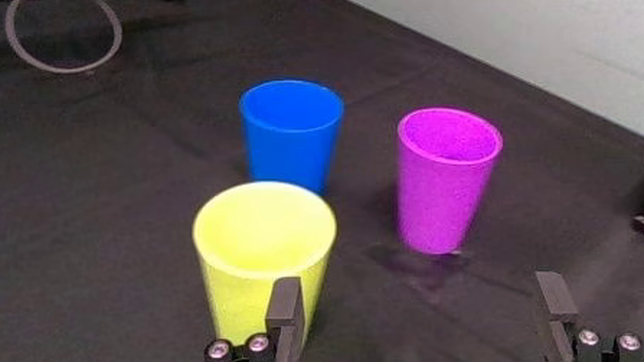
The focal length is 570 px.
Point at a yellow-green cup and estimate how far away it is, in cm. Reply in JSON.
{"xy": [262, 232], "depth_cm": 30.0}
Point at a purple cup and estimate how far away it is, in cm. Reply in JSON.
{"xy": [448, 146], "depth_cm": 39.2}
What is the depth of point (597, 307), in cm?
35.8
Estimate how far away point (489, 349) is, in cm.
32.0
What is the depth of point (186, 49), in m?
0.585
